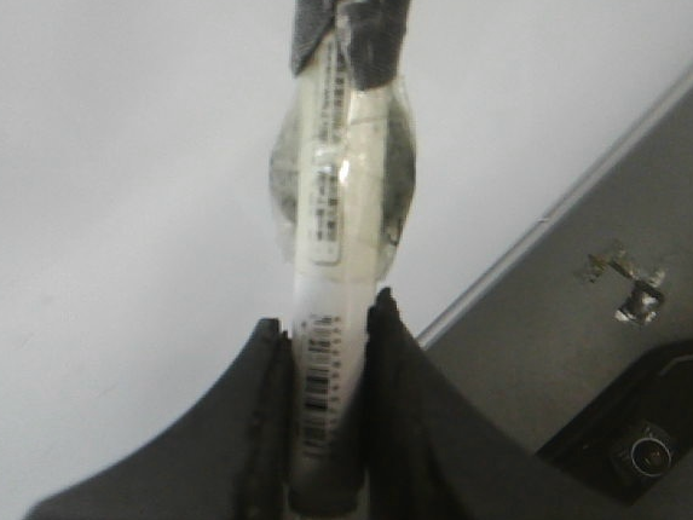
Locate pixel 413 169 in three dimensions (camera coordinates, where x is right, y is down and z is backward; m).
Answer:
(0.013, -0.017, -0.112)

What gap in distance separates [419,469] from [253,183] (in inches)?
9.12

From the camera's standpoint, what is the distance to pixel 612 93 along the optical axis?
384 millimetres

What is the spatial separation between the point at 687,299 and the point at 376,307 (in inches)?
43.46

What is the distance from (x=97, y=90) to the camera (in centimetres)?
23.5

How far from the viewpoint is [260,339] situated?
0.363 feet

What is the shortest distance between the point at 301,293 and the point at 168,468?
0.147ft

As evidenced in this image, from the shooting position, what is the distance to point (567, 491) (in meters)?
0.069

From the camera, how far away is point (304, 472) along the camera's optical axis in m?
0.112

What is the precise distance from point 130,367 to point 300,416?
9.20 inches

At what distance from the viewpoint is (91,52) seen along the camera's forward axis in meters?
0.226

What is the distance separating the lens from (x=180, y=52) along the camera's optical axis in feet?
0.797

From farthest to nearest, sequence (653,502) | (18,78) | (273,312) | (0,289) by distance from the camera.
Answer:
(653,502) > (273,312) > (0,289) > (18,78)

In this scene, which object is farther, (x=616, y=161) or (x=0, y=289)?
(x=616, y=161)

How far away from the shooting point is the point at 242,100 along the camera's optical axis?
0.878 ft

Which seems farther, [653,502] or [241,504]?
[653,502]

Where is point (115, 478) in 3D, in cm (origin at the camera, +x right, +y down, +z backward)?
(-2.5, 2.3, -6.5)

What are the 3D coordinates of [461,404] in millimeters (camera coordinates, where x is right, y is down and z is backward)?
(17, 21, -90)

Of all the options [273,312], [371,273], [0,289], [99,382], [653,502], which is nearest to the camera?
[371,273]

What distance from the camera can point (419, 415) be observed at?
0.279ft

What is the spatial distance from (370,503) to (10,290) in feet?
0.715

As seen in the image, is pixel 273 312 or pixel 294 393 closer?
pixel 294 393

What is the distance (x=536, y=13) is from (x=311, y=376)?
0.932ft
